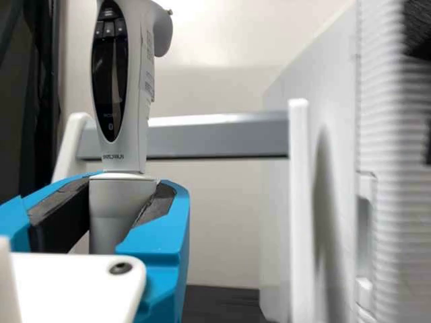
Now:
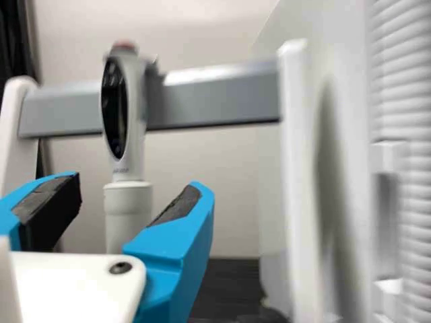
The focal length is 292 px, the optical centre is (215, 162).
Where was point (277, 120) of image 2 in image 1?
[285, 155]
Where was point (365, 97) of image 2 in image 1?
[350, 143]
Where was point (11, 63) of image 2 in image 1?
[39, 92]
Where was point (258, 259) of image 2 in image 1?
[258, 289]
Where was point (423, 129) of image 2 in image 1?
[388, 167]
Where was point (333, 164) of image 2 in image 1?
[327, 193]
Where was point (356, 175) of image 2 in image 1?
[345, 200]
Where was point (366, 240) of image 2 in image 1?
[352, 251]
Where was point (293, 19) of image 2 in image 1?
[297, 79]
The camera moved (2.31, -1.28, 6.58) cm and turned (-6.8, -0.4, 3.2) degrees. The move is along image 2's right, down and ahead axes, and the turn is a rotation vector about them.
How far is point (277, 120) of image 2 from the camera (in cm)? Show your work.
Same point in image 1: (285, 155)
Lens distortion: small
With the camera's turn undone = (285, 155) rotated by (6.8, 0.4, -3.2) degrees = (286, 116)
Parallax in x = 286 − 277 = 9 px, too small to triangulate
Depth by eye ≈ 22.5 cm
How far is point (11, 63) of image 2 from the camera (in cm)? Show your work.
Same point in image 1: (39, 92)
Lens distortion: too large to triangulate
Depth by eye ≈ 92.1 cm
